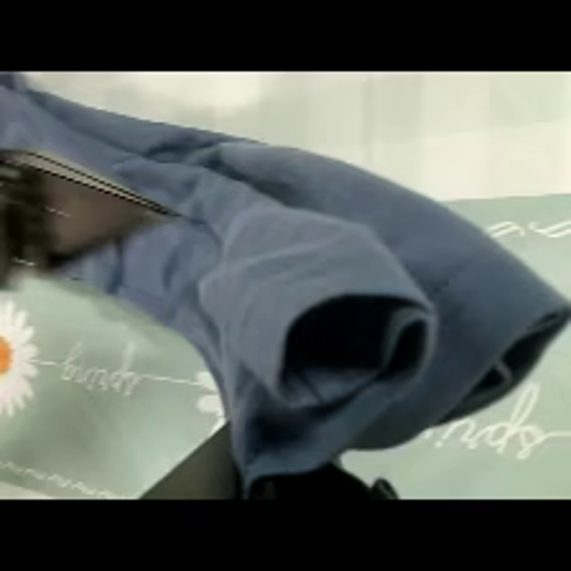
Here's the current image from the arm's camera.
What's the depth to pixel (x=511, y=409)?
341mm.
What distance separates pixel (x=75, y=442) from pixel (x=353, y=121)?
367mm.
From this vantage point, how far off is pixel (x=475, y=470)?
353mm.
Tell me whether pixel (x=299, y=100) is closer to the camera than pixel (x=75, y=442). (Y/N)
Y.
How far away from the viewer does pixel (x=452, y=205) sit?
346mm.
distance from camera to pixel (x=485, y=465)?
350mm.
Estimate the camera's range to pixel (x=353, y=121).
372mm.
